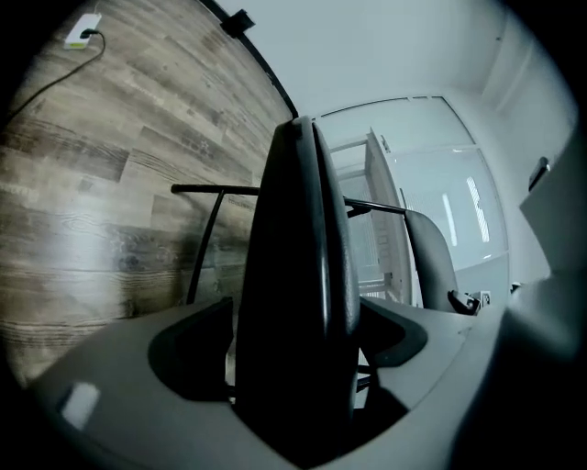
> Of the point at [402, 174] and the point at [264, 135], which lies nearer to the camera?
the point at [264, 135]
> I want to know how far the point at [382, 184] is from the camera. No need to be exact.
75 cm
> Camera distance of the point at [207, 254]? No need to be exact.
41 cm
